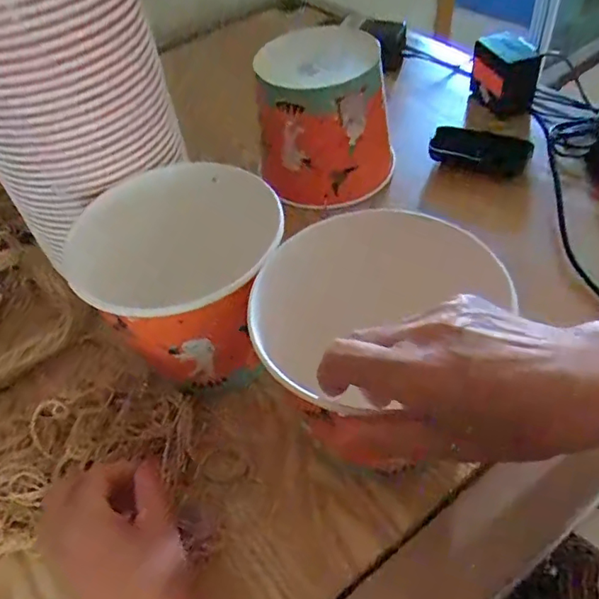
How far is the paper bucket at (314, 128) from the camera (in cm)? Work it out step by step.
Edge pixels: (322, 25), (322, 208)
Actual size ~ 20.1 cm
Size in the image = 208 - 25 = 183 px
Focal length ~ 540 px
Depth = focal length * actual size / size in the image = 540 * 20.1 / 183 = 59.3 cm
